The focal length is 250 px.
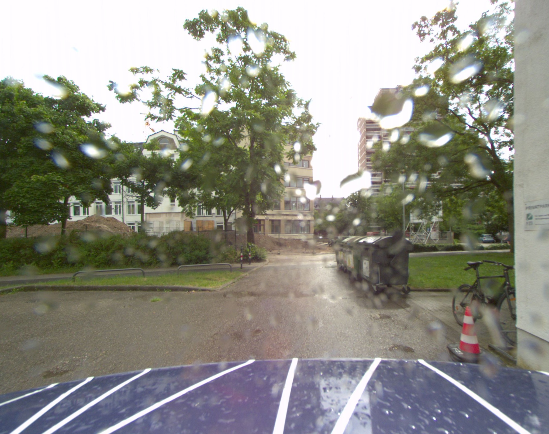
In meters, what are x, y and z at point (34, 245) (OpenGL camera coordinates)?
(-11.77, -1.46, -13.19)

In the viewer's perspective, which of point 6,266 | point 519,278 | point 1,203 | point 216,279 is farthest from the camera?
point 1,203

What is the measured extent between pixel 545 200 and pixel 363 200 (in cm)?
5309

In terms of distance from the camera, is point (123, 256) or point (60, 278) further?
point (123, 256)

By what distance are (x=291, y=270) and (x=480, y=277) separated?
8.62m

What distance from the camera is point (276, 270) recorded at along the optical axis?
11590mm

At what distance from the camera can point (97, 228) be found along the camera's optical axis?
1071 inches

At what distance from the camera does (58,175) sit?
13239mm

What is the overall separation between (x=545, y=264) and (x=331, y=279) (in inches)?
281

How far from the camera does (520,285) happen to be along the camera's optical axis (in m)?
2.18

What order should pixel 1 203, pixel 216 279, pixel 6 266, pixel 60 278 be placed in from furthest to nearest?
1. pixel 1 203
2. pixel 6 266
3. pixel 60 278
4. pixel 216 279

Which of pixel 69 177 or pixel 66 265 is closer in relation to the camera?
pixel 66 265

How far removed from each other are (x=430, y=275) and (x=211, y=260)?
10440 mm

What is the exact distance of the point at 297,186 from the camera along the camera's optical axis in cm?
4587

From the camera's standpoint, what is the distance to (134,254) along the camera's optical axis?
12.6m

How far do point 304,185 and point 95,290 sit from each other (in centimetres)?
4423

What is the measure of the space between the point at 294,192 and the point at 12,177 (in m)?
35.5

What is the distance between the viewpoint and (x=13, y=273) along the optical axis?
1190 cm

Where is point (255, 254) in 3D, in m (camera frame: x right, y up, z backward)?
(-1.03, -2.19, -14.30)

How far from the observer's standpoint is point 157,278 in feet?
32.9

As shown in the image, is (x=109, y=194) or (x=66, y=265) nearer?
(x=66, y=265)

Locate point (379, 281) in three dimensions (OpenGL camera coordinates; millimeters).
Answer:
(2536, -1536, -5607)

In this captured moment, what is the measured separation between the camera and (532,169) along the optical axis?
2.12 meters
